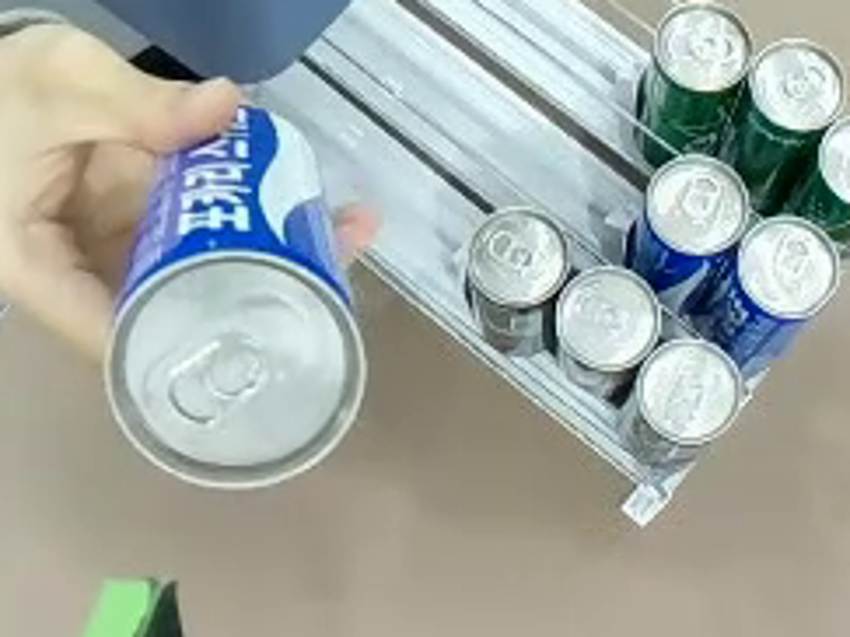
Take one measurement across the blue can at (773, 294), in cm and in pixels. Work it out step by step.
Actual span ~ 4.4 cm
Edges: (734, 259), (802, 320)
Span in the image = sqrt((802 - 734)**2 + (320 - 259)**2) = 91 px
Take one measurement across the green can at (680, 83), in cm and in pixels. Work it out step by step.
Actual span ~ 5.1 cm
Edges: (643, 72), (737, 101)
Span in the image = sqrt((737 - 643)**2 + (101 - 72)**2) = 98 px
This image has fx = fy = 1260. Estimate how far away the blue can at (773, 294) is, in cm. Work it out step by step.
Depth = focal length * actual span / span in the image = 1260 * 4.4 / 91 = 60.9 cm
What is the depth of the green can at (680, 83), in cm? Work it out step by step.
Depth = focal length * actual span / span in the image = 1260 * 5.1 / 98 = 65.6 cm
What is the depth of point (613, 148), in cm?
76.8
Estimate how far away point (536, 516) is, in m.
0.702
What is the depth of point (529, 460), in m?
0.712
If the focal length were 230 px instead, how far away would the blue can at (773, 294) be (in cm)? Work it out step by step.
Depth = focal length * actual span / span in the image = 230 * 4.4 / 91 = 11.1 cm
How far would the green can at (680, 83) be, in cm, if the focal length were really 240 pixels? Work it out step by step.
Depth = focal length * actual span / span in the image = 240 * 5.1 / 98 = 12.5 cm
